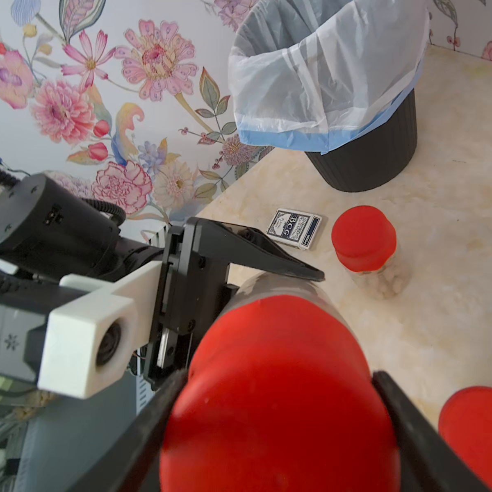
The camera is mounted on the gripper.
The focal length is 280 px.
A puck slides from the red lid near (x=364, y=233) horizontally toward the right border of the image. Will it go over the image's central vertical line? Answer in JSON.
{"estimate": "no"}
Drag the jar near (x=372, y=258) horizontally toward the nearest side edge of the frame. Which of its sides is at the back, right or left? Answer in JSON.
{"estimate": "left"}
